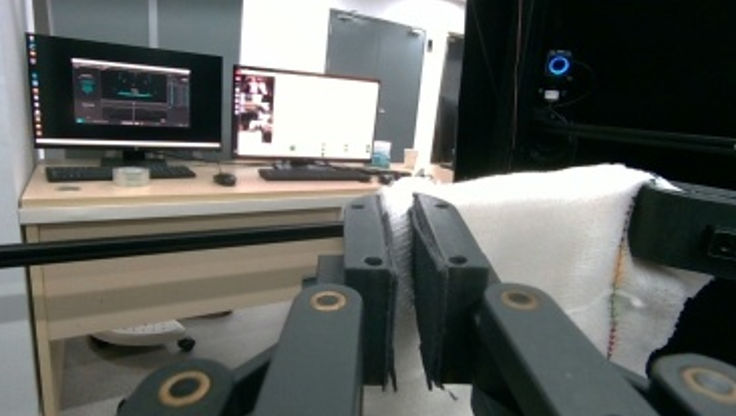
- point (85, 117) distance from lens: 141.5 cm
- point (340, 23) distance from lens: 465.4 cm
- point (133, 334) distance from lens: 162.6 cm
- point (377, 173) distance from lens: 187.9 cm
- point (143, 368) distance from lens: 160.9 cm
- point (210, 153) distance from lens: 171.1 cm
